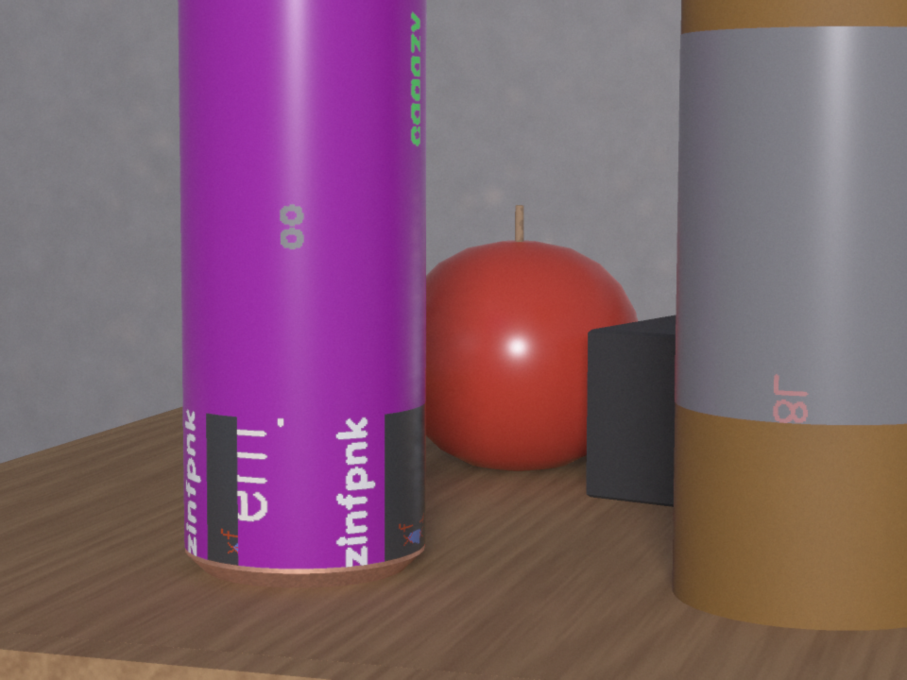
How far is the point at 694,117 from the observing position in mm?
377

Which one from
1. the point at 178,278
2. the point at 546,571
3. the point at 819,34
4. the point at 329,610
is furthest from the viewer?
the point at 178,278

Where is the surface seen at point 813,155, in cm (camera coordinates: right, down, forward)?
(6.8, -3.5, 35.9)

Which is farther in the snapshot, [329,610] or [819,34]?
[329,610]

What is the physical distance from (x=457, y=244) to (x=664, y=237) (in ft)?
1.28

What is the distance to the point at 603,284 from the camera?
0.53 meters

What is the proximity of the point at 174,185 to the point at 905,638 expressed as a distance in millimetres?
3416

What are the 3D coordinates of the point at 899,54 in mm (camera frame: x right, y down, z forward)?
(83, -53, 357)

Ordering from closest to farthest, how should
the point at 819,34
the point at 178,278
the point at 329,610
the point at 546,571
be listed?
1. the point at 819,34
2. the point at 329,610
3. the point at 546,571
4. the point at 178,278

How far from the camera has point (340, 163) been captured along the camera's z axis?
0.39 m

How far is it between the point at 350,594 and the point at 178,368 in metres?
3.38

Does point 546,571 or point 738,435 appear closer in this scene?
point 738,435

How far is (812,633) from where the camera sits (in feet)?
1.20

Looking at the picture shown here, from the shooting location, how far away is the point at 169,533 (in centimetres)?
45.6

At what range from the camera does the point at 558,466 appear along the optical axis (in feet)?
1.75

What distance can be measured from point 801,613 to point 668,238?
3.06m

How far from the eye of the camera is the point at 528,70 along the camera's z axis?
3455 mm

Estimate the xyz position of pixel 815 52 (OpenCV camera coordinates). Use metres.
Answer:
(0.068, -0.054, 0.357)

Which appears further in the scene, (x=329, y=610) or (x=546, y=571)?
(x=546, y=571)

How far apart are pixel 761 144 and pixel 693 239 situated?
26 millimetres

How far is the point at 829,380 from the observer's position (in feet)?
1.19

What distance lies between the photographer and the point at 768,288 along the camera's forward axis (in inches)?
14.38

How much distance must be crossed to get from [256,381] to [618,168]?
3062 millimetres
